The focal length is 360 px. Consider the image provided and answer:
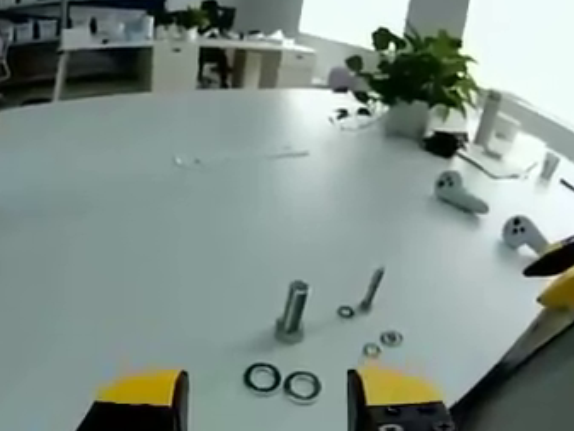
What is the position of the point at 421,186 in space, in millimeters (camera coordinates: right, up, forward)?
(299, 63, 764)

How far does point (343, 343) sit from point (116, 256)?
0.292 m

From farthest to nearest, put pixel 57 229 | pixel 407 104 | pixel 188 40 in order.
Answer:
1. pixel 188 40
2. pixel 407 104
3. pixel 57 229

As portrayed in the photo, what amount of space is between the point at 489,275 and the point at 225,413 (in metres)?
0.451

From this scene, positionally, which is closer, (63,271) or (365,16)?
(63,271)

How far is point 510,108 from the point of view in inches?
85.46

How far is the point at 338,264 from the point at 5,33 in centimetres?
593.0

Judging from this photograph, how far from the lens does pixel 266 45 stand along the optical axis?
3251mm

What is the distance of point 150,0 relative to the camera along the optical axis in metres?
4.566

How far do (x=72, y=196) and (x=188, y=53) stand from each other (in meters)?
2.772

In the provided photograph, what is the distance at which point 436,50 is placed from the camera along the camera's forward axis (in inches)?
37.30

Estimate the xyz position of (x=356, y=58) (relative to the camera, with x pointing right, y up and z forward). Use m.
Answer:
(0.229, 0.499, 1.067)

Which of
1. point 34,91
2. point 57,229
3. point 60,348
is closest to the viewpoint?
point 60,348

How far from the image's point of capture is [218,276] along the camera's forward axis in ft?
1.386

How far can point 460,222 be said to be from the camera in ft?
2.133

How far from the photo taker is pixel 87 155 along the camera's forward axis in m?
0.647

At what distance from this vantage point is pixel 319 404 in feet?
0.972

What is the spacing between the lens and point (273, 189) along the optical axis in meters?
0.632

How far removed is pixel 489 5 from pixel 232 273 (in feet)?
9.566

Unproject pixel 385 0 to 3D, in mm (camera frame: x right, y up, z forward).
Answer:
(1024, 2144, 3081)

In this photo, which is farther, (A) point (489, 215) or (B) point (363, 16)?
(B) point (363, 16)

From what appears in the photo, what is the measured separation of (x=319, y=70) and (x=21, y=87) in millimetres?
4182

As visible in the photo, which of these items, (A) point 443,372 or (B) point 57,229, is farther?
(B) point 57,229
